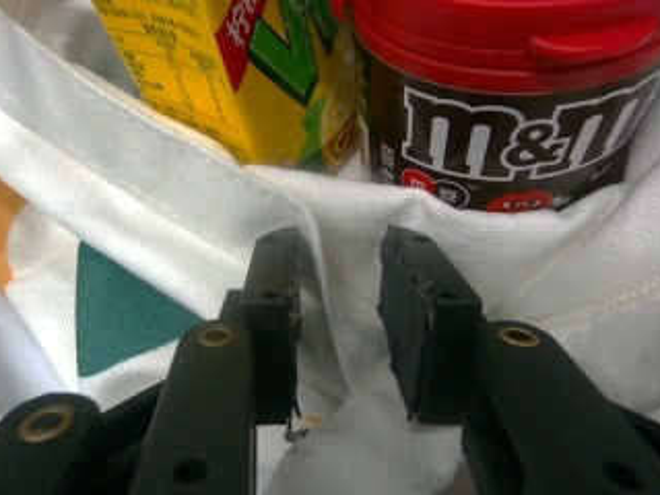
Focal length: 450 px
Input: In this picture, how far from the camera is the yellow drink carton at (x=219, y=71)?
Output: approx. 9.2cm
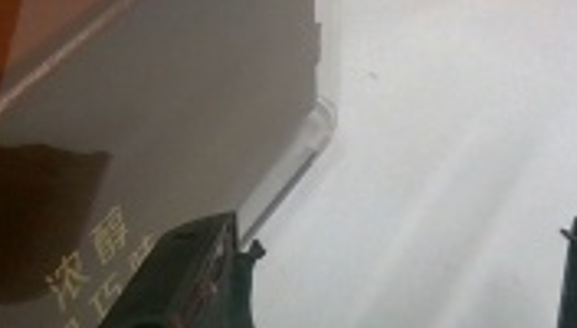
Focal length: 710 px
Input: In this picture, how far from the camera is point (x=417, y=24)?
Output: approx. 18.6cm
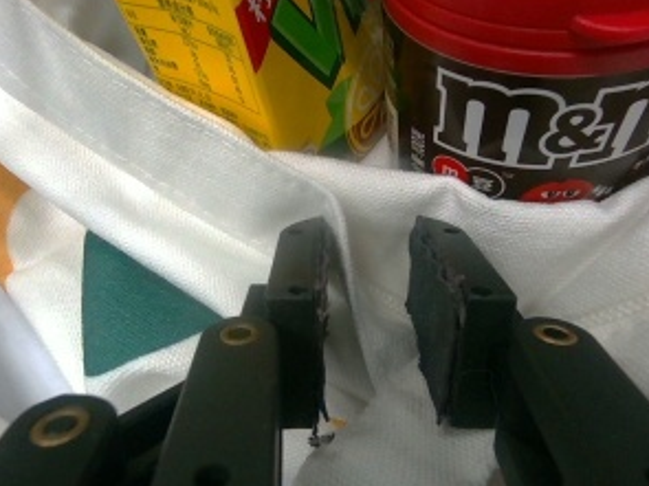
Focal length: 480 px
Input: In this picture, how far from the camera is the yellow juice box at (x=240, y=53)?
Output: approx. 9.3cm
